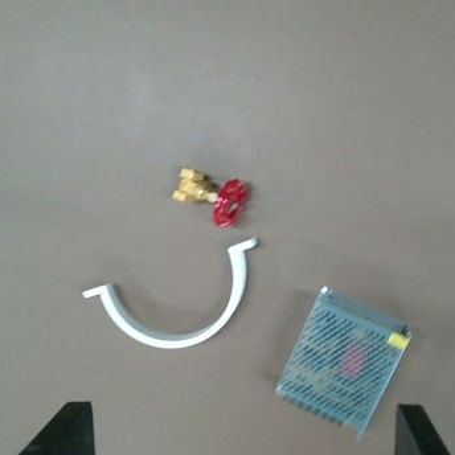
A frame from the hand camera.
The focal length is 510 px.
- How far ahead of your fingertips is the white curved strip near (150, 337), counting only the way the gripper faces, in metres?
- The gripper's remaining advance to be level with the white curved strip near (150, 337) is 0.396 m.
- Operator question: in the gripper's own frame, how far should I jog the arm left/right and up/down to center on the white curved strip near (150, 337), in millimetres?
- To center the white curved strip near (150, 337) on the tool axis, the gripper moves 130 mm left and 83 mm down.
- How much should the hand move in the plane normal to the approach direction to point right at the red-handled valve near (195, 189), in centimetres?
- The sideways and vertical offset from the gripper's axis to the red-handled valve near (195, 189) is 7.5 cm left and 8.0 cm up.
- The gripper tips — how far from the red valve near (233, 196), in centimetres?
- The distance separating the red valve near (233, 196) from the fingertips is 36.6 cm.
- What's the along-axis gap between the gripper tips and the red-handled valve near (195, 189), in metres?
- Moving straight along its axis, the tool tip reaches the level of the red-handled valve near (195, 189) after 0.378 m.
